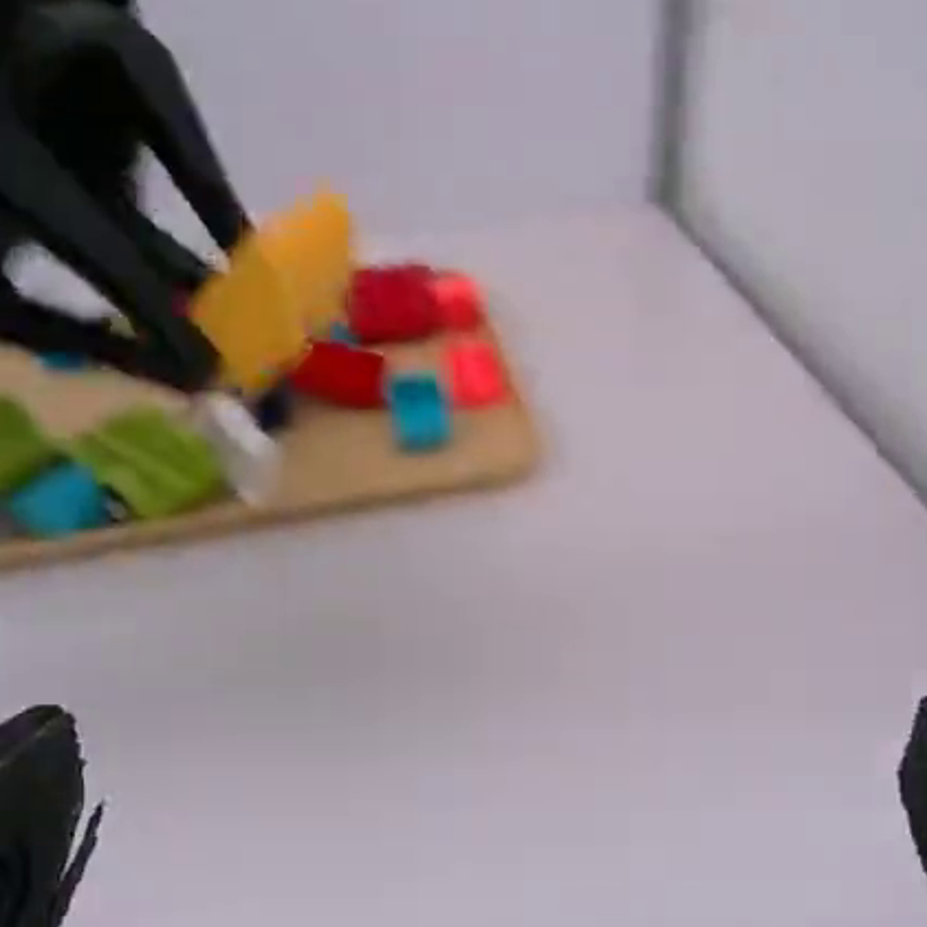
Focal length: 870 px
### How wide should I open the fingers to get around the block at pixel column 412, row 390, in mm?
It's about 32 mm across.

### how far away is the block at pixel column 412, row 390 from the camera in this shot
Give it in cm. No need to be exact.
I'd say 52 cm.

